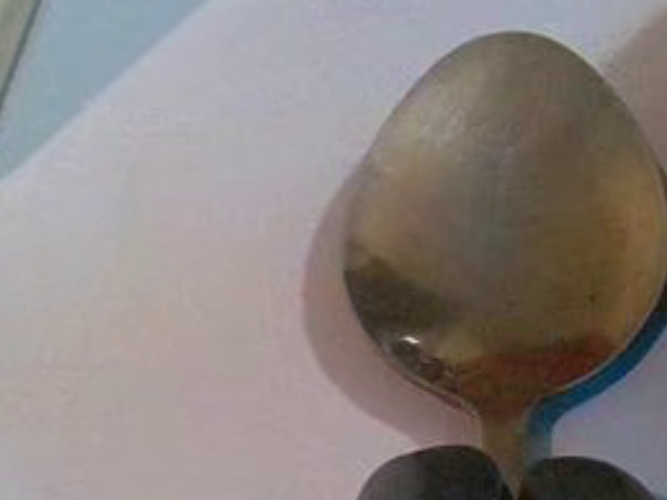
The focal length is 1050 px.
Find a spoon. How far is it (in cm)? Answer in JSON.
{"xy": [508, 225], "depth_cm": 12.7}
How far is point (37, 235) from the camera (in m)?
0.152
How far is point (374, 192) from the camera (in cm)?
13.3
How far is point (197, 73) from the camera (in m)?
0.172
